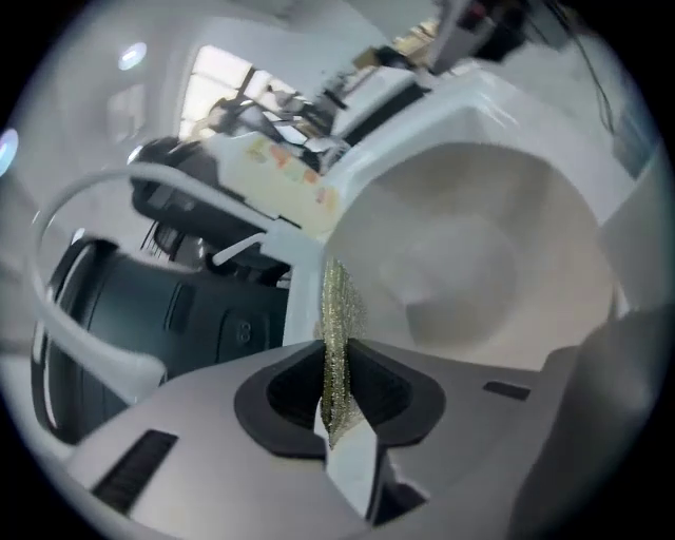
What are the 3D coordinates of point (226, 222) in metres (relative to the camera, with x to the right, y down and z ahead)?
(-0.434, -0.174, 0.548)

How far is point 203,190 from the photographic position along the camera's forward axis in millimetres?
159

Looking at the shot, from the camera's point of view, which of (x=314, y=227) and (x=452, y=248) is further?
(x=314, y=227)

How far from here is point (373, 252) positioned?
25.1 centimetres

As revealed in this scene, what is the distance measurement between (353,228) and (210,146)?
0.878ft

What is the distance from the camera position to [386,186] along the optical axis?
212mm

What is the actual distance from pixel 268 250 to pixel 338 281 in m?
0.132

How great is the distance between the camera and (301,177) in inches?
9.92

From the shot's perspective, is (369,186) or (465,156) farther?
(369,186)

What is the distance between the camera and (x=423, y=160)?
170 mm

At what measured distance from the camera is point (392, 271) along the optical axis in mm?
244

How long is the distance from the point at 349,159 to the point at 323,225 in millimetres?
183

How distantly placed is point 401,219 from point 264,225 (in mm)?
208

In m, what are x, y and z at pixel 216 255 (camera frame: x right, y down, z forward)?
(-0.123, -0.010, 0.142)

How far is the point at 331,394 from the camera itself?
0.301 ft

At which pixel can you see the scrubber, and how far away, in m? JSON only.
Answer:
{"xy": [334, 349], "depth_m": 0.100}

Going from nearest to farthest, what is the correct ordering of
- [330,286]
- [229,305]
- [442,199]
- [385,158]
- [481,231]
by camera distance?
[330,286] → [481,231] → [442,199] → [385,158] → [229,305]

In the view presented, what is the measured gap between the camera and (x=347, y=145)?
2.066 ft
